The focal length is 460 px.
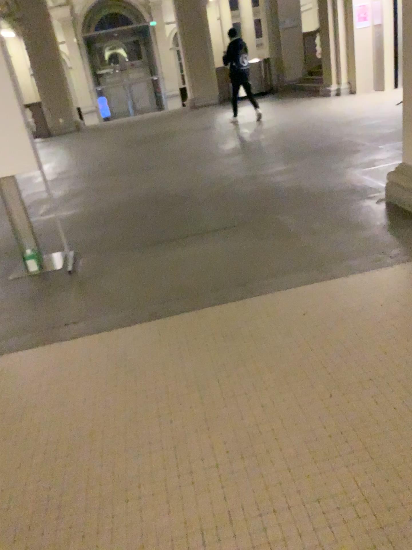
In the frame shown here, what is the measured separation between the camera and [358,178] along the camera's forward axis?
4.33m

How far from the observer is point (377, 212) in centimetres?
346

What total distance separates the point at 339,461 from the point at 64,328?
169 cm

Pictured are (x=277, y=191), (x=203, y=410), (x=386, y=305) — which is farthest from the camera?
(x=277, y=191)

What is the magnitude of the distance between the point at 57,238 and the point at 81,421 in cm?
265

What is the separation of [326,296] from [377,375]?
0.68 m

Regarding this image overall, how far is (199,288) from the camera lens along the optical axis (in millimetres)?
2785

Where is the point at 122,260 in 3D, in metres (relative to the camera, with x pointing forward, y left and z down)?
(3.44, 0.62, -0.07)

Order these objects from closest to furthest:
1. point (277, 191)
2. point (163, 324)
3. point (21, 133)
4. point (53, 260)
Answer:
point (163, 324)
point (21, 133)
point (53, 260)
point (277, 191)

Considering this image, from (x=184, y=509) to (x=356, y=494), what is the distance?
51cm

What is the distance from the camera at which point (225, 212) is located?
4.02 metres

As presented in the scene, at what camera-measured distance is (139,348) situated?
2277mm

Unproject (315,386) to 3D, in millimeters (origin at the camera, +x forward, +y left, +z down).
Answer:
(1800, -432, 459)

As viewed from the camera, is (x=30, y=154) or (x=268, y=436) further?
(x=30, y=154)

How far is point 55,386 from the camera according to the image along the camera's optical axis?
2088 millimetres

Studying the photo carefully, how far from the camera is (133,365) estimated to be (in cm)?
214

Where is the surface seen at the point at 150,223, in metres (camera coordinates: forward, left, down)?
(4.11, 0.49, -0.41)

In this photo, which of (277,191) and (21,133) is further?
(277,191)

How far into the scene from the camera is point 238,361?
2.04 metres

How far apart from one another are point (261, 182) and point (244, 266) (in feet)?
6.53

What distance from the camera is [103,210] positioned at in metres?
4.74

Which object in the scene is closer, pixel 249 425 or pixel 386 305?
pixel 249 425

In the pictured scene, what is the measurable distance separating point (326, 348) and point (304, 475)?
68 cm
